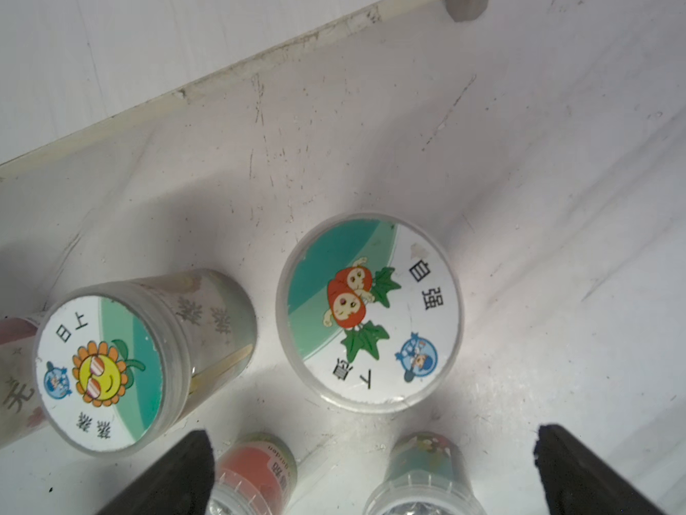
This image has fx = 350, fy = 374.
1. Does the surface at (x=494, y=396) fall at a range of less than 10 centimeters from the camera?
no
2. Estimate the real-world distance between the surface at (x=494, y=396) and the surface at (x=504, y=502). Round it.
7 centimeters
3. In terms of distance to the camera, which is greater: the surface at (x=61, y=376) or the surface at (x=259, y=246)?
the surface at (x=259, y=246)
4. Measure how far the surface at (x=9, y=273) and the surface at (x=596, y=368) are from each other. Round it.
45 centimeters
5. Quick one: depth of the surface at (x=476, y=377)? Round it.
22 centimeters
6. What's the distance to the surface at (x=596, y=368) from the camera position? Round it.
20 centimeters
